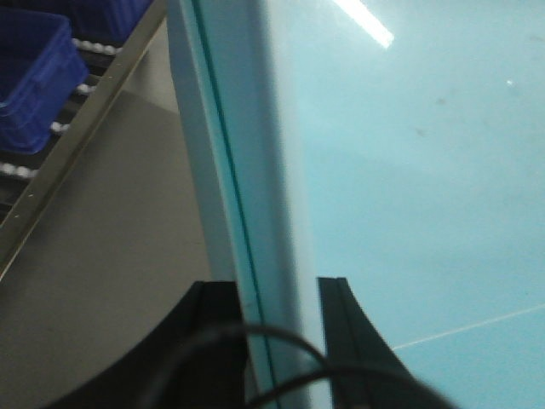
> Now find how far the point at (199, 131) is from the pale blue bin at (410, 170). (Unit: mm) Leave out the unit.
95
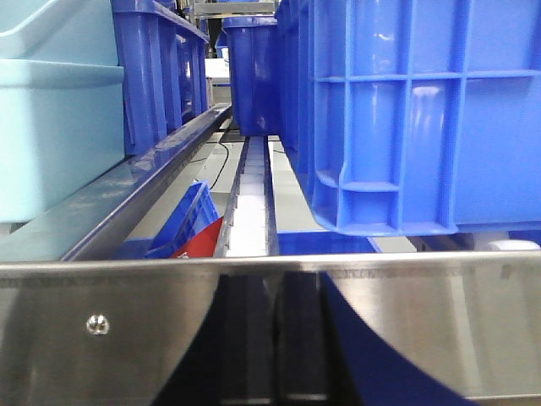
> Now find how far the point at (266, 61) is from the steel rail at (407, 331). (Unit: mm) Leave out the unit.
488
